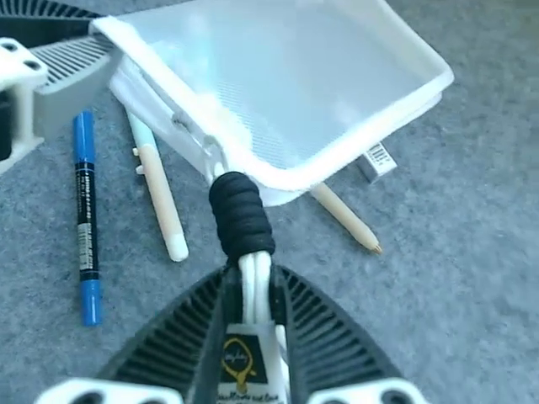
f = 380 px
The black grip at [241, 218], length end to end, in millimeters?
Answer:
30mm, roughly.
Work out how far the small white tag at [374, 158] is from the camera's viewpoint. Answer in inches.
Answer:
Somewhere near 9.9in.
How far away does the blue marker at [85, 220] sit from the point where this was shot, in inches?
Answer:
Around 9.0in.
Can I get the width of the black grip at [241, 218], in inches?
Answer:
I'd estimate 0.7in.
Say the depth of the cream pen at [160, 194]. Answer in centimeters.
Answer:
The depth is 23.8cm.
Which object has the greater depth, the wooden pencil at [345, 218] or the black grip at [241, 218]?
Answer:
The wooden pencil is farther.
